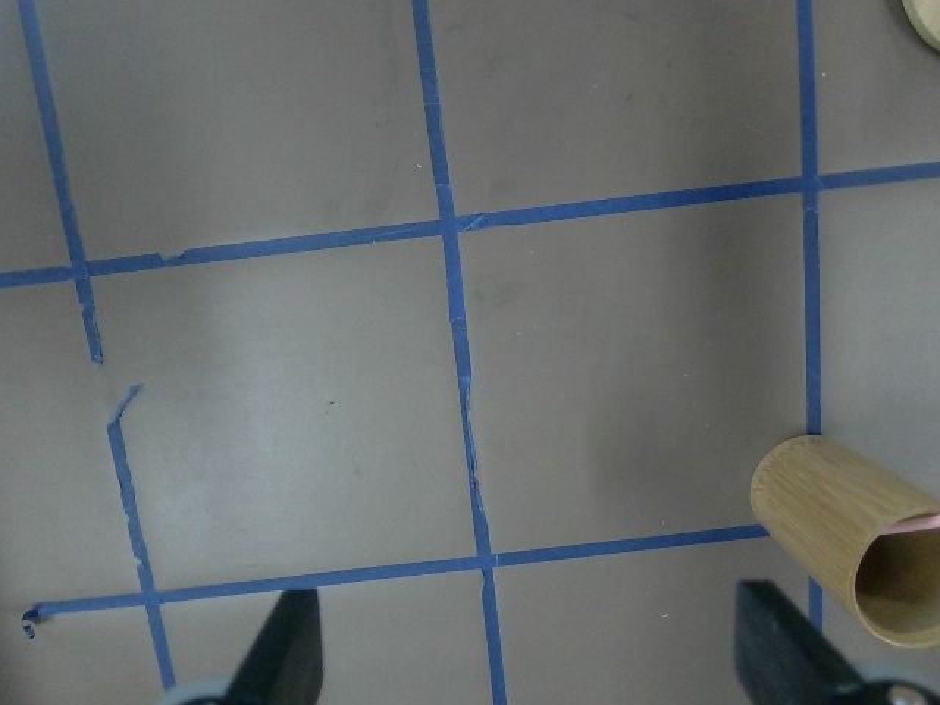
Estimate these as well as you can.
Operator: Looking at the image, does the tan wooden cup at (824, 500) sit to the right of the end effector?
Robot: Yes.
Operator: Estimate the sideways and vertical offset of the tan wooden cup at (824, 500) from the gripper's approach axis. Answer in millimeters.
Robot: Right: 194 mm / down: 55 mm.
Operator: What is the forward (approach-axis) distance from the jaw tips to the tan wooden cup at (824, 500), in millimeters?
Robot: 237 mm.
